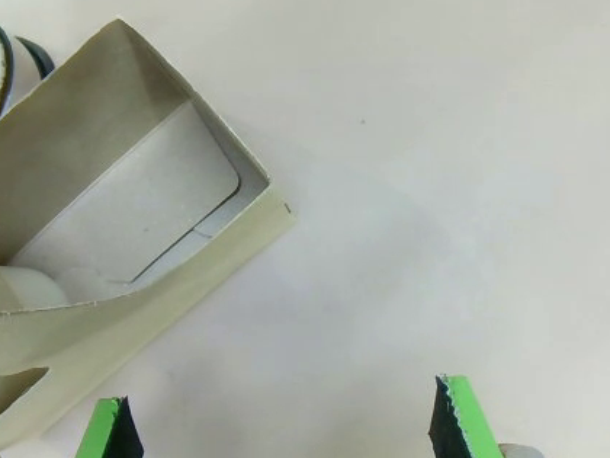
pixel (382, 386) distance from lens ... 0.23 meters.
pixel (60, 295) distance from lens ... 0.25 meters.
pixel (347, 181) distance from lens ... 0.25 meters.
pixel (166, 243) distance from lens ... 0.25 meters.
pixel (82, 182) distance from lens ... 0.25 meters.
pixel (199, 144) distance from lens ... 0.26 meters.
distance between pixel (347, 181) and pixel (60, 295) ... 0.16 meters.
